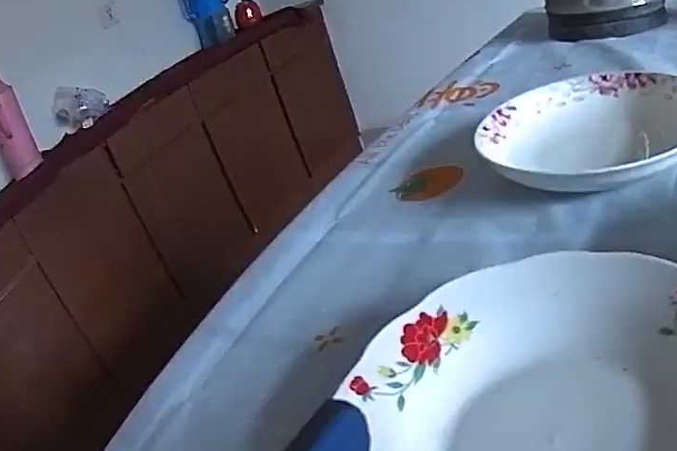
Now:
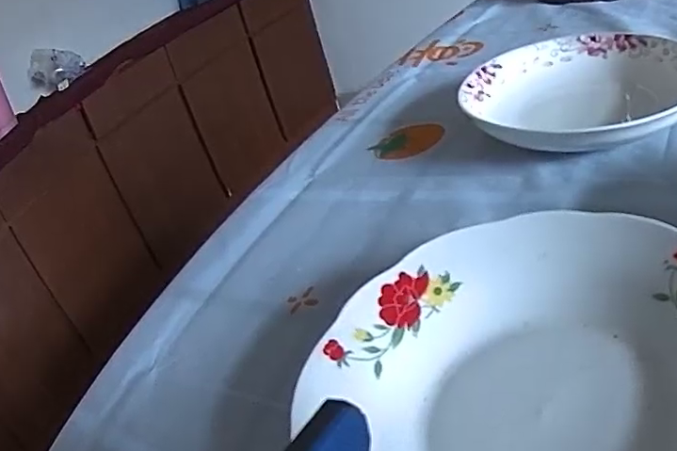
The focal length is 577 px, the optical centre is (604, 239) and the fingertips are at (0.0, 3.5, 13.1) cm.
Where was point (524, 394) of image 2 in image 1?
[537, 425]
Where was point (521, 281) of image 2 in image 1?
[534, 319]
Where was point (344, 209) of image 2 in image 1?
[367, 251]
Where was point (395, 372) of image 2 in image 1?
[416, 406]
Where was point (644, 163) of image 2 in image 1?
[654, 200]
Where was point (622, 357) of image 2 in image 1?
[630, 388]
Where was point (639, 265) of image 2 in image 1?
[646, 301]
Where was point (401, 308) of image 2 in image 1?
[422, 346]
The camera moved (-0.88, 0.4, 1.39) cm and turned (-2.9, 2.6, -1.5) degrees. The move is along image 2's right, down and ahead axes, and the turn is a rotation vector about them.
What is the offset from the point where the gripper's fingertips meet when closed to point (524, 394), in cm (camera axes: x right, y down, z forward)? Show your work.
In image 1: (537, 425)
Lens distortion: too large to triangulate
Estimated depth ~ 21.2 cm
Right of the camera ~ -3.0 cm
Down from the camera ~ 5.9 cm
Offset = (right, down, depth) - fingertips = (-3.0, 5.9, 21.2) - (0.0, 3.5, 13.1) = (-3.0, 2.4, 8.1) cm
Between the fingers? no
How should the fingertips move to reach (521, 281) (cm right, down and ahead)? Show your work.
In image 1: (534, 319)
Lens distortion: small
With the camera's turn undone = (534, 319) rotated by (2.9, -2.6, 1.5) degrees = (506, 288)
Parallax in x = 506 - 521 = -15 px
Pixels from centre = 506 - 604 = -98 px
Depth = (focal length * move right - pixels from centre * move ahead) / parallax = (577 * (-0.88) - (-98) * 1.39) / (-15) = (-507.76 - (-136.22)) / (-15) = -371.54 / (-15) = 24.8 cm
Right of the camera = (x - centre x) * depth / focal length = (521 - 604) * 24.8 / 577 = -3.6 cm
Down from the camera = (y - centre y) * depth / focal length = (281 - 239) * 24.8 / 577 = 1.8 cm
Offset = (right, down, depth) - fingertips = (-3.6, 1.8, 24.8) - (0.0, 3.5, 13.1) = (-3.6, -1.7, 11.7) cm
Between the fingers? no
